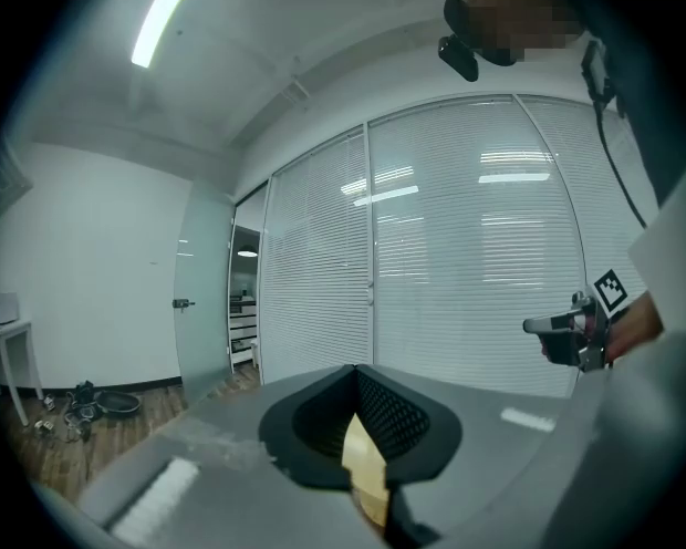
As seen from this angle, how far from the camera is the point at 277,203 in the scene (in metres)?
1.434

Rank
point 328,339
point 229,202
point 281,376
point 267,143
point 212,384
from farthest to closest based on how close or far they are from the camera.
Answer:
point 229,202, point 267,143, point 212,384, point 281,376, point 328,339

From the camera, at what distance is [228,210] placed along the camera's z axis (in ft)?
6.280

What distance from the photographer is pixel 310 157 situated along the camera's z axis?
1.281m

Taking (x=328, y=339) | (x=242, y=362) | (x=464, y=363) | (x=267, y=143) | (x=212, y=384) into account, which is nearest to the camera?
(x=464, y=363)

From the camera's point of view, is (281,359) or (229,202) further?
(229,202)

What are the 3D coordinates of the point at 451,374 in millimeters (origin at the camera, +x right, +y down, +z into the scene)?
(511, 472, 629)

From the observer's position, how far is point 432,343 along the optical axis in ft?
2.296

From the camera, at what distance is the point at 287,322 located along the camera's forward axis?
1192 millimetres

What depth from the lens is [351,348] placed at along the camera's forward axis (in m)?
0.899

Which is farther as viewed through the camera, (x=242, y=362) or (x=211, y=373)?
(x=242, y=362)

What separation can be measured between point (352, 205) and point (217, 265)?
1835 millimetres

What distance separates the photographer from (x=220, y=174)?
1894 millimetres

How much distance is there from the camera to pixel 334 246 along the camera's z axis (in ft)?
3.389

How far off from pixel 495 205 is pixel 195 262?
259.5 centimetres

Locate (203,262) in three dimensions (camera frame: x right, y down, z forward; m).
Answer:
(-1.645, -0.142, 1.640)

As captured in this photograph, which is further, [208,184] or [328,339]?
[208,184]

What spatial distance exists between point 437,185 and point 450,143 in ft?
0.997

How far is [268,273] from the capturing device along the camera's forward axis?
136.8 cm

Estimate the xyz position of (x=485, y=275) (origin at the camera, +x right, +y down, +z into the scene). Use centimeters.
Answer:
(63.0, 0.0, 60.7)

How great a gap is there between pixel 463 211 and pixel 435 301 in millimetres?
454

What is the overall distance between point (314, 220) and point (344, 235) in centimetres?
29.4

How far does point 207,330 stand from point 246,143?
2.764 metres
